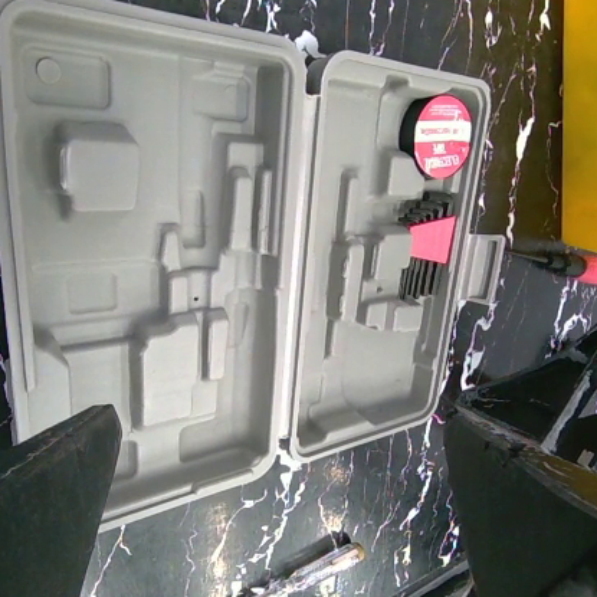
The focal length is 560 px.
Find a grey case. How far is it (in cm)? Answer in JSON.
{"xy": [200, 190], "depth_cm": 23.6}
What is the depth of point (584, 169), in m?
0.390
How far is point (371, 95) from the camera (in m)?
0.276
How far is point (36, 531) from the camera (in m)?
0.101
